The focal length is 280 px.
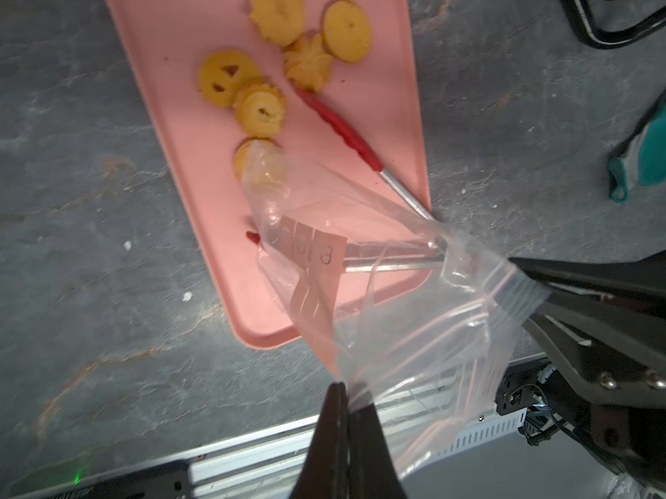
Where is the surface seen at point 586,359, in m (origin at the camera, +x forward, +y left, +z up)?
(0.134, -0.127, -0.052)

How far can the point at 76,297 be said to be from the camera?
23.0 cm

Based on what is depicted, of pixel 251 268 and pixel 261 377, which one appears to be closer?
pixel 251 268

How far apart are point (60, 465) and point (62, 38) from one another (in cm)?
31.8

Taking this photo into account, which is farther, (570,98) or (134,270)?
(570,98)

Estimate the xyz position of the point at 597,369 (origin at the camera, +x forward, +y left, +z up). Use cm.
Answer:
(13.1, -12.9, -5.5)

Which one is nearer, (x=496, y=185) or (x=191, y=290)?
(x=191, y=290)

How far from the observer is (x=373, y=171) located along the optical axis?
0.879 feet

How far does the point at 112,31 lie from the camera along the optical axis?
0.644ft

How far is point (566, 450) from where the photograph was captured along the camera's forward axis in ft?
1.670

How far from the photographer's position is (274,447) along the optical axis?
0.319 metres

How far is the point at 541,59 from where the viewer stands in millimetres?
300

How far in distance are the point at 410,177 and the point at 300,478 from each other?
0.869ft

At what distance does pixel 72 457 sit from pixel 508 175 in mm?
511

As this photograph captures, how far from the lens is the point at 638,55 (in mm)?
341

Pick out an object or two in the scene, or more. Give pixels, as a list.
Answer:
- bag [397,303]

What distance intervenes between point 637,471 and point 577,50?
398 millimetres

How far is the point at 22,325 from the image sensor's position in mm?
224
